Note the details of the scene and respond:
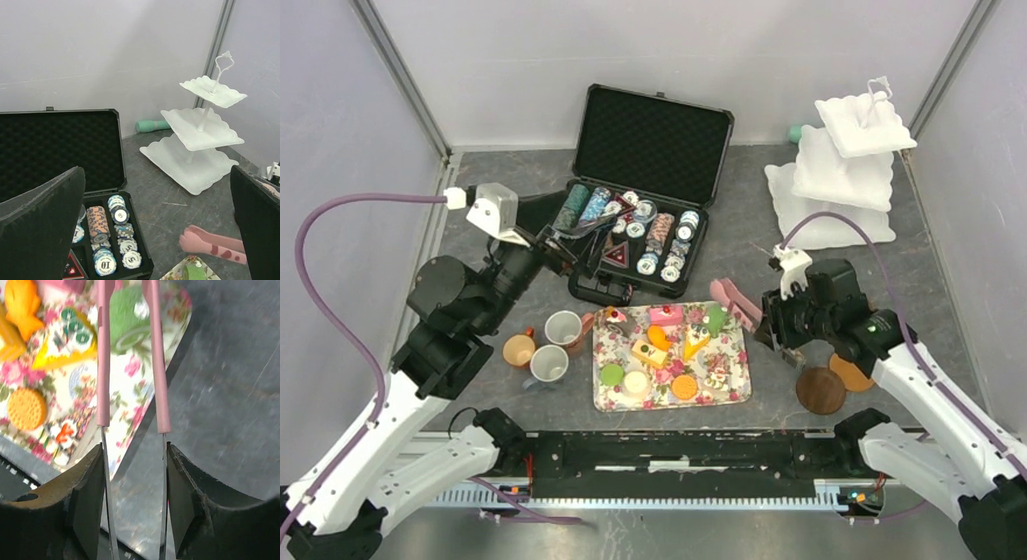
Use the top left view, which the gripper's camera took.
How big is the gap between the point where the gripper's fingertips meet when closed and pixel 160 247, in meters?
0.48

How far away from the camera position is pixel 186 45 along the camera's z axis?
0.86m

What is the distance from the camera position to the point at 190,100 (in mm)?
1037

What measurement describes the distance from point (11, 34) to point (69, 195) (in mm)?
557

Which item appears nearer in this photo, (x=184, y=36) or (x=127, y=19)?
(x=127, y=19)

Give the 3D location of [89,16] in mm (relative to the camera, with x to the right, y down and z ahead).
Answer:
(-124, -302, 625)

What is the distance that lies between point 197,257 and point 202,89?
0.42 m

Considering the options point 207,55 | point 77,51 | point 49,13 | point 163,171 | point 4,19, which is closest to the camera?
point 4,19

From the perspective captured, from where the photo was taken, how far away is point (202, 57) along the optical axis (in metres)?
0.93

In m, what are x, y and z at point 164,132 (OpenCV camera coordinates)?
(0.093, -0.028, 0.955)

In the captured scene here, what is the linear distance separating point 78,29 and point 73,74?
0.12 metres

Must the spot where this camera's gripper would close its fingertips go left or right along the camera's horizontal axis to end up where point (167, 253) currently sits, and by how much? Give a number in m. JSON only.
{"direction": "right", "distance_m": 0.051}

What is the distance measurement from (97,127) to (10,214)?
580 mm

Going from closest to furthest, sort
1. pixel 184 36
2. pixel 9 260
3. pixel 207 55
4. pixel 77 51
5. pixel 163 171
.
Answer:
pixel 9 260 → pixel 77 51 → pixel 163 171 → pixel 184 36 → pixel 207 55

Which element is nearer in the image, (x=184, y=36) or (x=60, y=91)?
(x=60, y=91)

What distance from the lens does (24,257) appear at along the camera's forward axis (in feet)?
0.27

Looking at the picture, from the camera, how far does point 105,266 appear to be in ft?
1.55

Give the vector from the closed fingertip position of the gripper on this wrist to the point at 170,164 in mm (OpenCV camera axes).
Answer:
(87, 58, 636)

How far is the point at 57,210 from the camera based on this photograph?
10.9cm

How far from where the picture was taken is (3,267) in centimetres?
7.2

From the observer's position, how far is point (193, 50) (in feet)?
2.90

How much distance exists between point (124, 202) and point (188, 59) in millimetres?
569

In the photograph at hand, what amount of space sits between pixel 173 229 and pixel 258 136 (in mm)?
494

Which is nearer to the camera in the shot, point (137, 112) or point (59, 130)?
point (59, 130)

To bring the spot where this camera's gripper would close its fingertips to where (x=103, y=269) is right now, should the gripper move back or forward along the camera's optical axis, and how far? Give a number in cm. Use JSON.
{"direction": "forward", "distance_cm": 32.0}

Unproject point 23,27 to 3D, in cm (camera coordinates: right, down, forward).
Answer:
(-25.0, -24.4, 56.3)

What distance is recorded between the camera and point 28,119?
61.7 centimetres
